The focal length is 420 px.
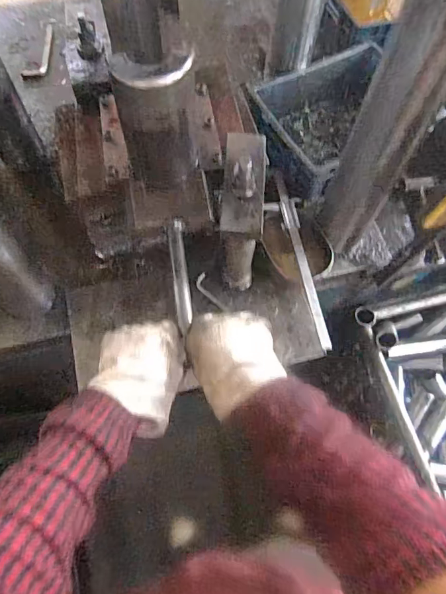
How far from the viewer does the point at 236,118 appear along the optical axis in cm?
82.2

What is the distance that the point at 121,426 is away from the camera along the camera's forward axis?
18.04 inches

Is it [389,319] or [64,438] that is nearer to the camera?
[64,438]

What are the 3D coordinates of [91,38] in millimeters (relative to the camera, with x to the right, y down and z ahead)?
(-267, -523, 824)

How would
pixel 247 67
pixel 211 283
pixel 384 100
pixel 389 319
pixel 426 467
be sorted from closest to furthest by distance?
pixel 384 100, pixel 211 283, pixel 426 467, pixel 389 319, pixel 247 67

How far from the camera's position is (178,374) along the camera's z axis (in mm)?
541

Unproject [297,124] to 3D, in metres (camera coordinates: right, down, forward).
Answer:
(0.185, -0.438, 1.054)

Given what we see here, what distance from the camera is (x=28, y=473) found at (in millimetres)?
393

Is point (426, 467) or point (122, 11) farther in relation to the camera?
point (426, 467)

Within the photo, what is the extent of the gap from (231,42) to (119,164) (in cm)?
81.7

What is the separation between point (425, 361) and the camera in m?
1.151

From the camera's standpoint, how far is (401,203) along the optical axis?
101.4cm

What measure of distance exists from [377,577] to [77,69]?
36.44 inches

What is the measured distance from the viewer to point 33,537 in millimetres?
353

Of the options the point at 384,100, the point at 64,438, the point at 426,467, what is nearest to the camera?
the point at 64,438

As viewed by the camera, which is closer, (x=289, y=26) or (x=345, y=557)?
(x=345, y=557)

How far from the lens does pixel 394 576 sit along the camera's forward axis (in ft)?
1.078

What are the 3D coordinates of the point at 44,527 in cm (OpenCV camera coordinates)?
(-15.8, 20.1, 36.3)

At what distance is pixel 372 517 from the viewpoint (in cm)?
34.8

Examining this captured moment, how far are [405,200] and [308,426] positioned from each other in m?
0.782

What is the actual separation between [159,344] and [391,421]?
0.731 meters

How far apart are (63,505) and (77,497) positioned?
0.016 m

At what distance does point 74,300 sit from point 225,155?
0.416 metres
